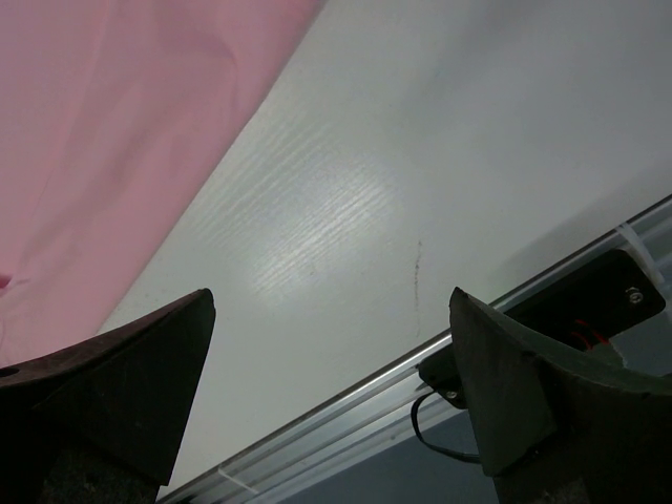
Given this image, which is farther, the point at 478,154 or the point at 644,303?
the point at 644,303

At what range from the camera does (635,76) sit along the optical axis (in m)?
0.249

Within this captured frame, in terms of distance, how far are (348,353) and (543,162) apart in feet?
0.766

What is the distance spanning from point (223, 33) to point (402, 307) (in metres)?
0.246

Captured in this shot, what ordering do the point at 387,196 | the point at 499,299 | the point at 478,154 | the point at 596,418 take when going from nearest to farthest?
1. the point at 596,418
2. the point at 478,154
3. the point at 387,196
4. the point at 499,299

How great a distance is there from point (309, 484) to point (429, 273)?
1.114 ft

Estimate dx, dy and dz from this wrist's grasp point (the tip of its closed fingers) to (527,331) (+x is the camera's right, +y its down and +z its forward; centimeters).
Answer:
(5.2, 0.2, -4.4)

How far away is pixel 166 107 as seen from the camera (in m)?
0.288

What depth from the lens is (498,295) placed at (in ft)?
1.117

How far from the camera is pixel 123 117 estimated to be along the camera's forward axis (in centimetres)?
29.4

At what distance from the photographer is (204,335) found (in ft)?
0.460

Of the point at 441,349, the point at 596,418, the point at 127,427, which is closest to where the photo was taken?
the point at 596,418

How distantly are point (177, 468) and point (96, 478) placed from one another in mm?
526

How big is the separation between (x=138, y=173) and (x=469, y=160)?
0.248 meters

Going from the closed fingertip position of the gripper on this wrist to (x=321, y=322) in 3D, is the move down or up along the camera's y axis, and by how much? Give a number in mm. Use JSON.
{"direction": "down", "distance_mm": 48}

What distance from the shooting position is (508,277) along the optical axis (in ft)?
1.086

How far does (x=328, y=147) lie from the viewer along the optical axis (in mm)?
292

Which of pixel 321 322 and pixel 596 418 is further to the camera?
pixel 321 322

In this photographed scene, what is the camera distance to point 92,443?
3.14 inches

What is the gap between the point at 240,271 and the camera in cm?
35.4

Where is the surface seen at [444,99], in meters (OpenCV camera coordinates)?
(0.065, -0.098, 0.268)

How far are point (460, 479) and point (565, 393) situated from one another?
1.578 feet

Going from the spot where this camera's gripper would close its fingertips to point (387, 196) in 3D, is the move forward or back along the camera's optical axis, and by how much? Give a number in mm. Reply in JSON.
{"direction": "forward", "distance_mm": 157}

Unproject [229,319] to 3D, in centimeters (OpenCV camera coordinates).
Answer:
(-10.7, 6.5, 38.3)

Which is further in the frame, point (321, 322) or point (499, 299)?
point (321, 322)

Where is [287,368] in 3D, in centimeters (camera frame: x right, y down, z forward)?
(-5.7, 11.7, 40.9)

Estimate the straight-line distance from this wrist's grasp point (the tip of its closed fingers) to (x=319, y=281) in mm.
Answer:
203
